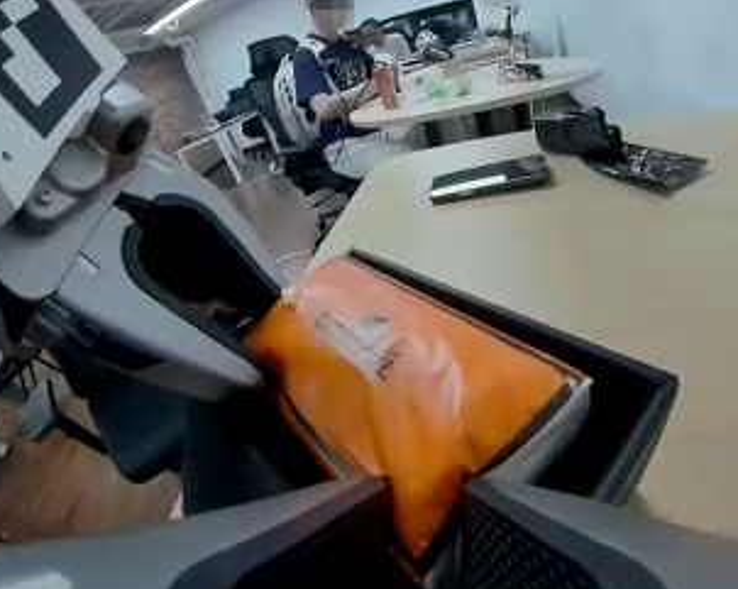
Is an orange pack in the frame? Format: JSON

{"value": true}

